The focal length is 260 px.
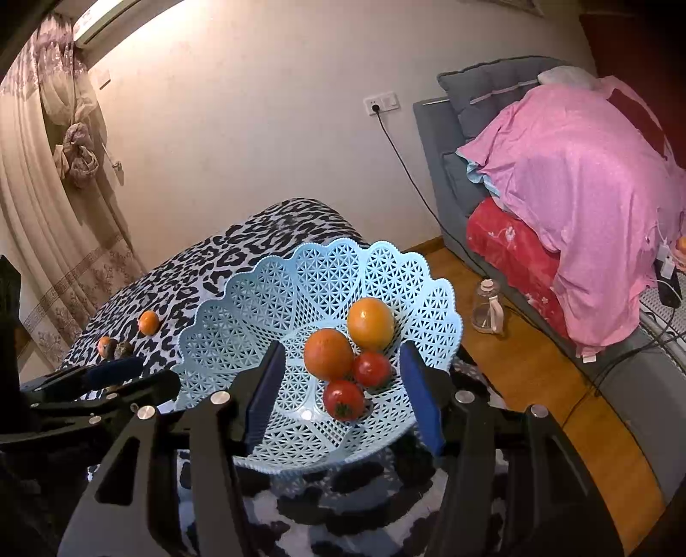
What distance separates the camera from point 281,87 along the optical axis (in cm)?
98.2

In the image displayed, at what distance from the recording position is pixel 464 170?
1.049 m

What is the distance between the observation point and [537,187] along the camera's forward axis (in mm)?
671

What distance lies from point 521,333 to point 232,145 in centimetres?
154.7

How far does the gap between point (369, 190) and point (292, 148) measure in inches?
17.63

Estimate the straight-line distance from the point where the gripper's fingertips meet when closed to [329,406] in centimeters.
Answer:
5.3

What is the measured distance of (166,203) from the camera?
1.121 metres

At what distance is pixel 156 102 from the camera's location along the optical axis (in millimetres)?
847

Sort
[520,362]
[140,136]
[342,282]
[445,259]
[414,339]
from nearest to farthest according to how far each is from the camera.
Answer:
[414,339]
[342,282]
[520,362]
[140,136]
[445,259]

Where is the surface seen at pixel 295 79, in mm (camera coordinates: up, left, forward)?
(958, 209, 975)

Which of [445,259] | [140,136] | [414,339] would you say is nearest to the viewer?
[414,339]

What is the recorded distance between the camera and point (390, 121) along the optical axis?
1.152 meters

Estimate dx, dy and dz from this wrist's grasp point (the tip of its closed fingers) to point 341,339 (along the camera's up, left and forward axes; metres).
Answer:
(-0.005, 0.000, 0.054)

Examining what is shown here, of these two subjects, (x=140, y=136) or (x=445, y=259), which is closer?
(x=140, y=136)

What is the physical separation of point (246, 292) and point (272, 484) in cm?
18.2

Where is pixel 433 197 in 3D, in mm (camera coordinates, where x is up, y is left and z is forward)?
(476, -534, 1380)

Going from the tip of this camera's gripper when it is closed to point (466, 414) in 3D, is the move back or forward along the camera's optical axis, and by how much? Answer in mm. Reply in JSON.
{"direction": "back", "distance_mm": 61}

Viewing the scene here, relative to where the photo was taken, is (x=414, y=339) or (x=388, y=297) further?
(x=388, y=297)

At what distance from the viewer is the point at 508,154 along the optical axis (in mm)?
830

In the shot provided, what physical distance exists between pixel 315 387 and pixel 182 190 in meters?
1.322

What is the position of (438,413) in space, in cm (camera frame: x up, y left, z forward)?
(-4.2, -3.1, 7.2)

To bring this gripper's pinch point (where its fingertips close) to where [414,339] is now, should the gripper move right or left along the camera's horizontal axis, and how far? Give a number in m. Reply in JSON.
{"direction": "right", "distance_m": 0.055}

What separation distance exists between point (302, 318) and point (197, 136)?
1233mm

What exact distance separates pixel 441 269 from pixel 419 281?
4.240 ft

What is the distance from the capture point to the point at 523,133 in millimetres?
764

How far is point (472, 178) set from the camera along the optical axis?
102.7 cm
